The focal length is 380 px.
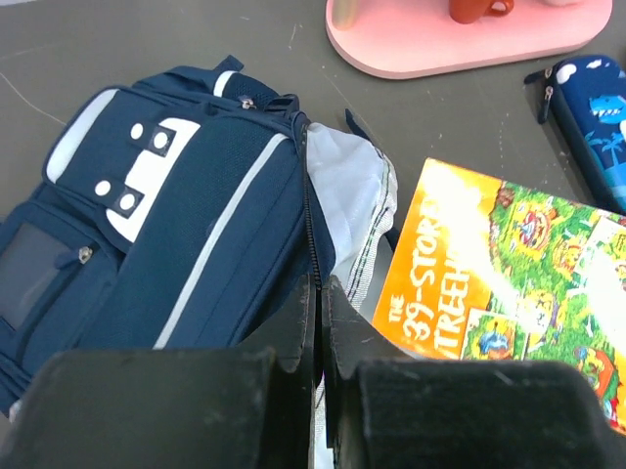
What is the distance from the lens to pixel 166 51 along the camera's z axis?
50.4 cm

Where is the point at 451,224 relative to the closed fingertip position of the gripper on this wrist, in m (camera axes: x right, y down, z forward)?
(0.087, -0.026, 0.102)

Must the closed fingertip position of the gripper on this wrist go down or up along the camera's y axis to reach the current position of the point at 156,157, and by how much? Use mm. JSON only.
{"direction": "up", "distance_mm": 90}

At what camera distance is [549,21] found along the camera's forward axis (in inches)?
19.87

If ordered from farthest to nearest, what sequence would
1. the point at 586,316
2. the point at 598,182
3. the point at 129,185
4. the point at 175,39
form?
1. the point at 175,39
2. the point at 598,182
3. the point at 129,185
4. the point at 586,316

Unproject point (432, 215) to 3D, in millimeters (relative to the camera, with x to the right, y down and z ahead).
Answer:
(76, -13, 253)

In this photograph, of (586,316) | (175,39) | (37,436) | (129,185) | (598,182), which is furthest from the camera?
(175,39)

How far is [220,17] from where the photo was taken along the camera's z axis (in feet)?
1.708

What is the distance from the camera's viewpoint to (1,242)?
347mm

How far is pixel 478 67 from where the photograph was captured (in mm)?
514

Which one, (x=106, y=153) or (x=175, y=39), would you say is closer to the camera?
(x=106, y=153)

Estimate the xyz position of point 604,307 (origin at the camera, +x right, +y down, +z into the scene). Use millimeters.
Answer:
(181, 46, 238)

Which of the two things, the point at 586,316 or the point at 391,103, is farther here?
the point at 391,103

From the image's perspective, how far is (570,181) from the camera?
0.477 metres

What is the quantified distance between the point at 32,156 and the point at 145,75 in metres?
0.169

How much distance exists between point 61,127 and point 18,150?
56 mm

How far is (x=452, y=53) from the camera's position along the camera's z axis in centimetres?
48.8

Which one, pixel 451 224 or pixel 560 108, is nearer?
pixel 451 224

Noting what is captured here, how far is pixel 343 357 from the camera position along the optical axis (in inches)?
2.85

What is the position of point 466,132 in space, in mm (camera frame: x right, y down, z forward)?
(191, -132, 490)

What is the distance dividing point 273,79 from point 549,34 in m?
0.370

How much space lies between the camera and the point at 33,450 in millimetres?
29

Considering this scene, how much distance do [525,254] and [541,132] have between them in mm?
329

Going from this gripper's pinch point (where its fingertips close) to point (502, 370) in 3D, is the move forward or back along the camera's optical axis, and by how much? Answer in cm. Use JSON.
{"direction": "back", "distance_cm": 11.6}

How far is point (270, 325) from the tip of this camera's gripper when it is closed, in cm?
5.7

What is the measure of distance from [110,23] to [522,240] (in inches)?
22.58

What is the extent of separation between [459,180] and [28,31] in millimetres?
592
